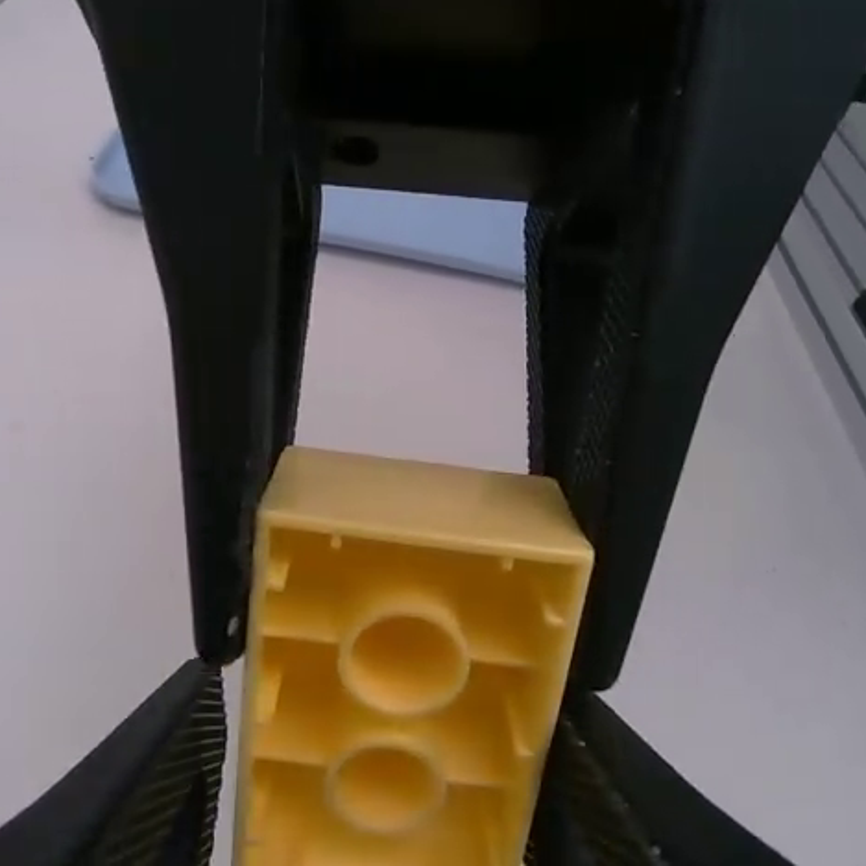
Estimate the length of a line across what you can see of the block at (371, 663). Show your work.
Actual size ≈ 3.2 cm
Edges: (248, 654), (563, 679)
Apparent size = √((563 - 248)² + (679 - 654)²) = 316 px
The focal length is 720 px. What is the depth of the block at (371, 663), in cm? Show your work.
Distance from the camera = focal length · actual size / apparent size = 720 · 3.2 / 316 = 7.3 cm
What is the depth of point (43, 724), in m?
0.259
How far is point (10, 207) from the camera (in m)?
0.453
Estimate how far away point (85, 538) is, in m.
0.311
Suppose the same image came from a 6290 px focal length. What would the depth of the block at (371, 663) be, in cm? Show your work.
Distance from the camera = focal length · actual size / apparent size = 6290 · 3.2 / 316 = 63.7 cm
